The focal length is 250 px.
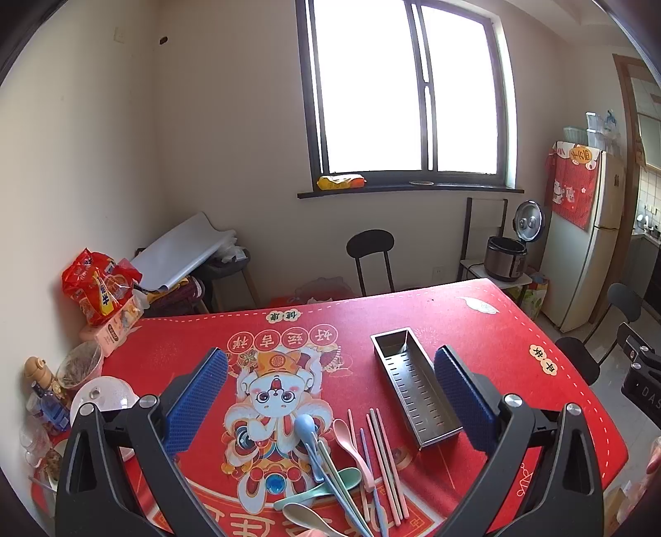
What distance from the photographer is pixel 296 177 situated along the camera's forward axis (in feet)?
4.116

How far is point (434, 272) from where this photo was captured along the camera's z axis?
1.604 m

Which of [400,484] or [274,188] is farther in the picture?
[274,188]

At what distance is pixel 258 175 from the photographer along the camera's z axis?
122.6cm

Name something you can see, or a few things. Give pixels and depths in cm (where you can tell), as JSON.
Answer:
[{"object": "long steel perforated utensil tray", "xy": [414, 386], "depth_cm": 46.6}, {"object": "pink spoon", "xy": [348, 438], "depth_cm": 37.9}, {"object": "green spoon", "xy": [318, 489], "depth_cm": 28.6}, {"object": "beige spoon", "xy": [304, 515]}, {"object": "blue spoon", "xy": [307, 433], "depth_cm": 38.0}, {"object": "red tablecloth", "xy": [488, 330], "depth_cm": 57.0}]

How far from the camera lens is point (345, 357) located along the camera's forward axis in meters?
0.563

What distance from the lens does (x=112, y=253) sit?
2.534ft

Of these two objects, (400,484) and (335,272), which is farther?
(335,272)

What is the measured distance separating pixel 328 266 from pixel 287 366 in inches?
38.63

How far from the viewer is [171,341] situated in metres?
0.628

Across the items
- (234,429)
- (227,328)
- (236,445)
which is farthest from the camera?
(227,328)

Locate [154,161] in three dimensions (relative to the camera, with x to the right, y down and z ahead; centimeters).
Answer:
(-96.1, -62.8, 106.0)

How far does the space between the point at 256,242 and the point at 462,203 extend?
126.4cm

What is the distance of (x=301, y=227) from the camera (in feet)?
4.500

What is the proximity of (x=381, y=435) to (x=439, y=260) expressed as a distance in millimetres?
1401

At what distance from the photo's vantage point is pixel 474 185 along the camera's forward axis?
136.6 centimetres

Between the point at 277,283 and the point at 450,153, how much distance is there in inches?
54.77

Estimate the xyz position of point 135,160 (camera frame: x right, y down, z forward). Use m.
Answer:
(-0.954, -0.567, 0.896)
